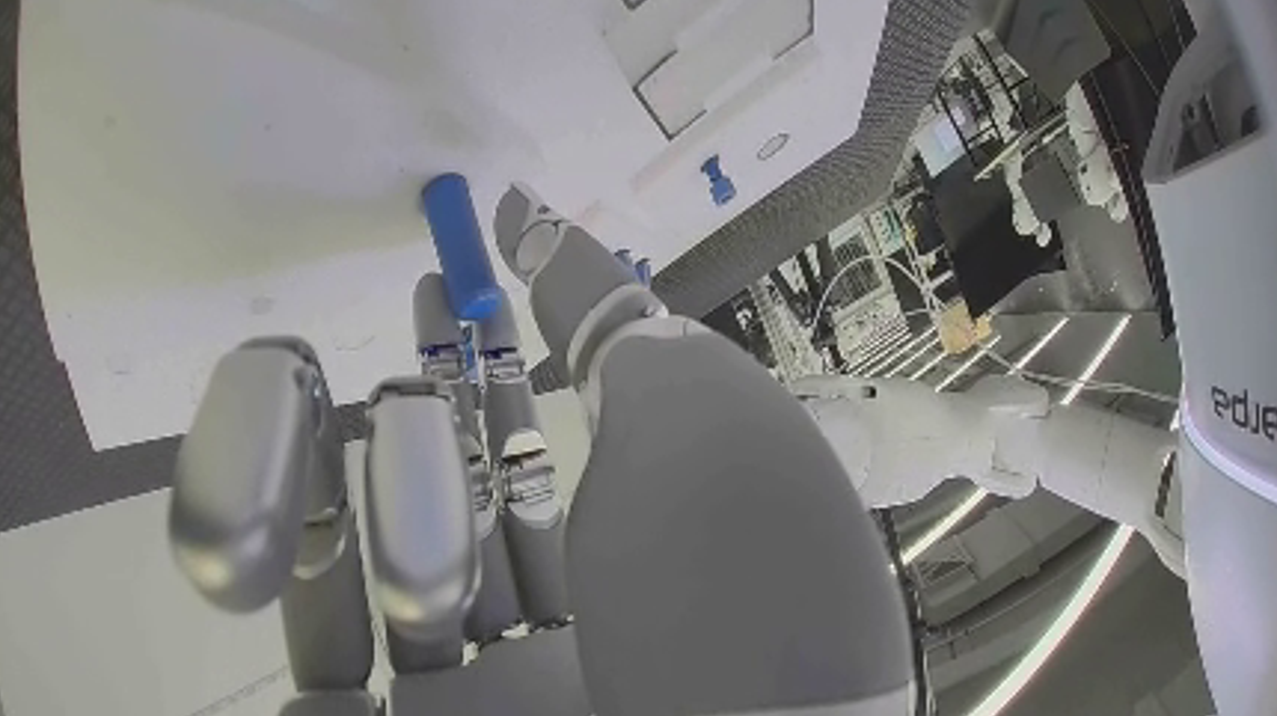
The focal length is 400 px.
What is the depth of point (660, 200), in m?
0.228
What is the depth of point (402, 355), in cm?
24.2
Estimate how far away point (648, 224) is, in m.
0.250
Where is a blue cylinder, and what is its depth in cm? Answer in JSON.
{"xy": [473, 292], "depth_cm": 11.8}
